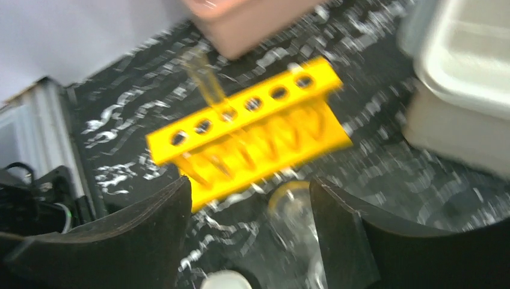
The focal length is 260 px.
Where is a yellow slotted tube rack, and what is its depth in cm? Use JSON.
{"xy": [282, 129], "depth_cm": 36.2}
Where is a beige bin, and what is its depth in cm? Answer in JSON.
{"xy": [236, 22], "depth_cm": 38.0}
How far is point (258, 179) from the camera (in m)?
0.349
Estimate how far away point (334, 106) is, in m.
0.379
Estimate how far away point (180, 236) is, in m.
0.115
